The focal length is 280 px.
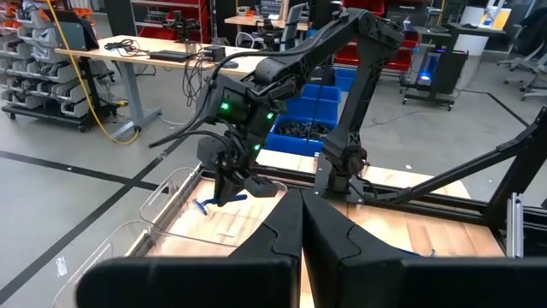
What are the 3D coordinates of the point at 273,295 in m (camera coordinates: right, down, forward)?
(0.000, 0.018, 0.035)

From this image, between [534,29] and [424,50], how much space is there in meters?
2.808

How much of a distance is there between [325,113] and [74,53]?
2083 mm

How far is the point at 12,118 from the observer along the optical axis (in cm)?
270.1

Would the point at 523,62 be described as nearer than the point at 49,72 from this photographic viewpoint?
No

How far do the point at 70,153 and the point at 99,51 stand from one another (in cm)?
87.1

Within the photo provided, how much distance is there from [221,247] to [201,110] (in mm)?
291

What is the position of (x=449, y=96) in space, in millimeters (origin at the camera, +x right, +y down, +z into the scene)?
(2325, -802, 3658)

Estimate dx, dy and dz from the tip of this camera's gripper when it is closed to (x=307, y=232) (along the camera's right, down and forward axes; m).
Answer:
(0.000, 0.005, -0.022)

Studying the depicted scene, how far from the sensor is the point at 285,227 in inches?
2.88

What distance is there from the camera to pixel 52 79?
7.585ft

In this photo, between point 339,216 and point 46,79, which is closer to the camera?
point 339,216

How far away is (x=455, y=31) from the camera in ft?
10.584

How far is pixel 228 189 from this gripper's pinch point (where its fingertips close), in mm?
396

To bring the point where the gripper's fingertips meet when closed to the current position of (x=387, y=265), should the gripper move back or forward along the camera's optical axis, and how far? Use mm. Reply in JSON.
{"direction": "back", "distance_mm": 69}

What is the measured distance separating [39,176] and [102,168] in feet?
1.361

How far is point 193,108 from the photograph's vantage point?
10.234 ft

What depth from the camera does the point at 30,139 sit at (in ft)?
7.929

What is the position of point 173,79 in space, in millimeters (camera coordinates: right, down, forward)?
(-1466, -1103, 3935)

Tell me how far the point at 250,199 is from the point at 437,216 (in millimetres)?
458

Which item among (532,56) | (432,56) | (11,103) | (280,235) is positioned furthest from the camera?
(532,56)

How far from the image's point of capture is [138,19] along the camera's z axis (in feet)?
14.768

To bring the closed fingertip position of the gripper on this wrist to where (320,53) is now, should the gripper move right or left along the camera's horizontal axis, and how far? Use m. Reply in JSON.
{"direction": "right", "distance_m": 0.065}

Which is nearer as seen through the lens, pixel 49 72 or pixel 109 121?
pixel 49 72

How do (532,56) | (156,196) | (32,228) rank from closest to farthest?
1. (156,196)
2. (32,228)
3. (532,56)

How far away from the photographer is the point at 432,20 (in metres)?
3.601

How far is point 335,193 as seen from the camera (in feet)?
2.297
